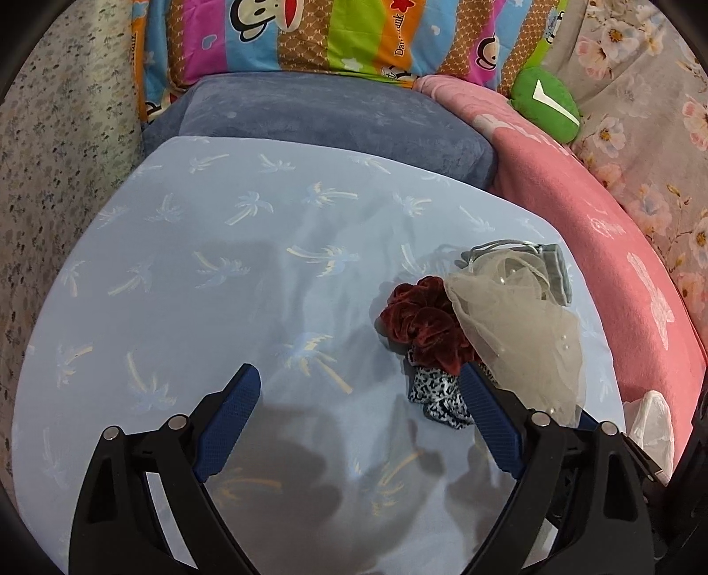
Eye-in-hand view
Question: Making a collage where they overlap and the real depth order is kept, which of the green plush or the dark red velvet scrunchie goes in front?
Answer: The dark red velvet scrunchie.

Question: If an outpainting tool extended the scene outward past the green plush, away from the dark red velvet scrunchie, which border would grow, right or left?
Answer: Right.

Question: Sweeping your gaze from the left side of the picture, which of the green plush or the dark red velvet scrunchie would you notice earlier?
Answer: The dark red velvet scrunchie.

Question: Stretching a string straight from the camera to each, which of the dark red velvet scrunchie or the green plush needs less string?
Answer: The dark red velvet scrunchie.

